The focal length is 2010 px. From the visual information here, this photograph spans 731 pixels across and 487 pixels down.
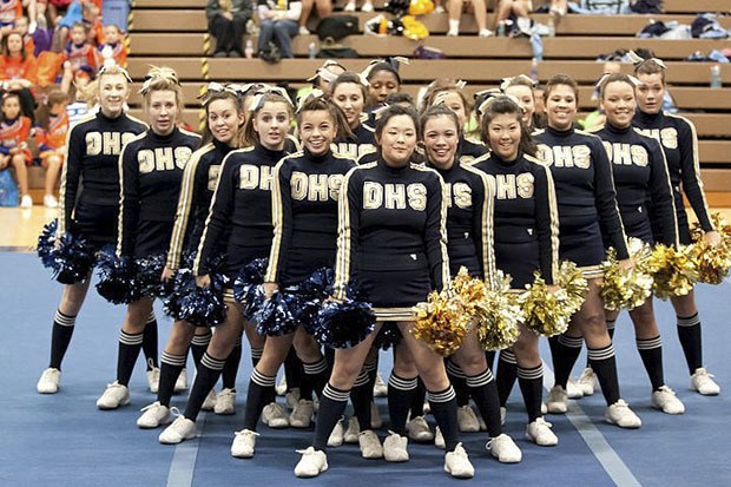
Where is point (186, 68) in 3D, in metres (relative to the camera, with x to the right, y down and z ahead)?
(-2.00, -1.96, 22.60)

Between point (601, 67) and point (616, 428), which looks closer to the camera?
point (616, 428)

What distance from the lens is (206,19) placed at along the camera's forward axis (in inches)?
899

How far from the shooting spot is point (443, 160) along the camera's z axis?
27.9 ft

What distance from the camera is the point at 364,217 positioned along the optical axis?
8.09m

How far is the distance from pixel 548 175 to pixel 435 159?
0.54 metres

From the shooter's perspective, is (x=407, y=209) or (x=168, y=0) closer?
(x=407, y=209)

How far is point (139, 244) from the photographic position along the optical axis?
31.6 feet

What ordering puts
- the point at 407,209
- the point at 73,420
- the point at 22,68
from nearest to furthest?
the point at 407,209
the point at 73,420
the point at 22,68

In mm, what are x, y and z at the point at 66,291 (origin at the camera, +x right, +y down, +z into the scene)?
(-1539, 249, 10375)

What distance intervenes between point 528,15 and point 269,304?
586 inches

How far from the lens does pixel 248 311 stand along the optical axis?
8451 mm

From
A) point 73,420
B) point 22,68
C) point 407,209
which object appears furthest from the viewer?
point 22,68

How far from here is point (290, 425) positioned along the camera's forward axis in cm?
948

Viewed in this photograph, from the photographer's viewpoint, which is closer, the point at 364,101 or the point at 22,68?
the point at 364,101

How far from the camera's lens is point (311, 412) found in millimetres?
9551

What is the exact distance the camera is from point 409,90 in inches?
870

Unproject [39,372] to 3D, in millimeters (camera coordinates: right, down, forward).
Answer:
(-1775, 700, 10968)

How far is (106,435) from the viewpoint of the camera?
9159 millimetres

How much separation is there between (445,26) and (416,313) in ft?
49.5

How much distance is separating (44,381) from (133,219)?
127 cm

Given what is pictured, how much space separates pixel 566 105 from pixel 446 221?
43.8 inches

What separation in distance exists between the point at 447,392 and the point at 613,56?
46.0 ft
